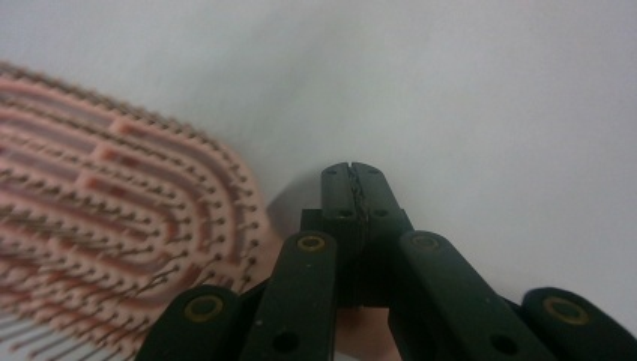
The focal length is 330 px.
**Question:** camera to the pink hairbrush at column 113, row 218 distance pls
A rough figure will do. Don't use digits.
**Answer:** Eleven centimetres.

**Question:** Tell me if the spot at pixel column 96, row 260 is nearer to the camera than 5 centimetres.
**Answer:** No.

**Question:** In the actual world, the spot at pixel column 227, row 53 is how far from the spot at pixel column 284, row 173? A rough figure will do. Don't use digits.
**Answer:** Five centimetres.

